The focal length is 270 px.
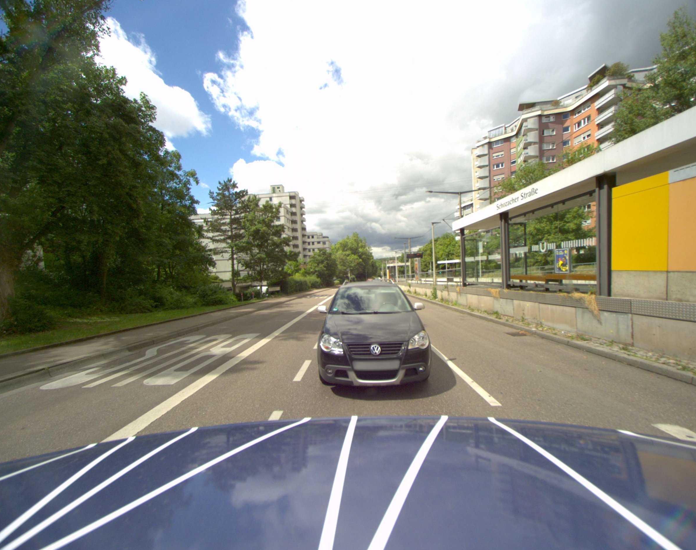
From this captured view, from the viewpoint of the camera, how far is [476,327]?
328 inches

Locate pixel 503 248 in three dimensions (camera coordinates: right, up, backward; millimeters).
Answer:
(5200, 870, -8764)

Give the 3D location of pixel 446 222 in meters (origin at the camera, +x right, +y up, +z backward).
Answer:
(9.61, 5.04, -25.89)

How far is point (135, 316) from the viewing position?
14716 mm

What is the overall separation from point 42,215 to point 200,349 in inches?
275

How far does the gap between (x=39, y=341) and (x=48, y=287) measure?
9410mm

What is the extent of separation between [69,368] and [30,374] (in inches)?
19.4

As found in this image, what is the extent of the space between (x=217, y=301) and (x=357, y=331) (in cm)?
1805

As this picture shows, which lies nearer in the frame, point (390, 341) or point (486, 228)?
point (390, 341)

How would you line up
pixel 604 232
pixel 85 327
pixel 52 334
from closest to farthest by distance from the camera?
1. pixel 604 232
2. pixel 52 334
3. pixel 85 327

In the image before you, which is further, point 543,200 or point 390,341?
point 543,200

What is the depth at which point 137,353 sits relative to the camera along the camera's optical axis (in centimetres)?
670

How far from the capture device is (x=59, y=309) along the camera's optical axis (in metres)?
12.5

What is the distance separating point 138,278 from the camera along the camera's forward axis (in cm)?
1644

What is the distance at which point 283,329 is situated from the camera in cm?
933

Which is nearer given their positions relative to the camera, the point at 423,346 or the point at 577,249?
the point at 423,346

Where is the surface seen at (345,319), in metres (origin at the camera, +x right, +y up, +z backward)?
(-0.05, -0.91, -5.39)

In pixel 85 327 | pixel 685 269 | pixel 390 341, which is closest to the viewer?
pixel 390 341

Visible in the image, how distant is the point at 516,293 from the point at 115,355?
11333mm

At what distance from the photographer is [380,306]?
4960 mm

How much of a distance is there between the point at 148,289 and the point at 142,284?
520 mm

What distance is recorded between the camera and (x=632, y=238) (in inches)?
180

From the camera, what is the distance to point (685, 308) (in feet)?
12.5
